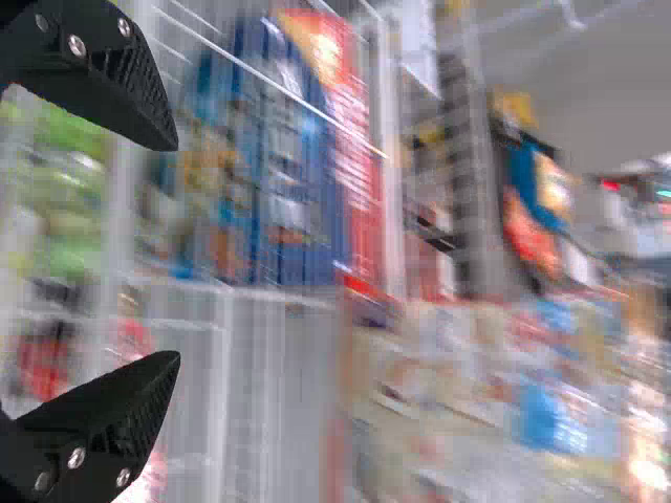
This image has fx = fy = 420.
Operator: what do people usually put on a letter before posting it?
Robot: a postage stamp
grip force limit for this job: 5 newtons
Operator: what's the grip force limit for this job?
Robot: the grip force limit is 5 newtons.
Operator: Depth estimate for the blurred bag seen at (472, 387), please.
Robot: It's about 9.4 in away.
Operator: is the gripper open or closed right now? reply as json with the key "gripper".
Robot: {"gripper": "open"}
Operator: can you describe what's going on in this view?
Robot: it's a motion-blurred view of what looks like a store, with white wire racks holding colourful packaged goods on the left. more packets in pale, blue and red colours are spread across the lower right. two black gripper fingers reach in from the left edge.
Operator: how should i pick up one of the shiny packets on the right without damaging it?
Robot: grip it gently by an edge so you don't crush what's inside or tear the wrapping.
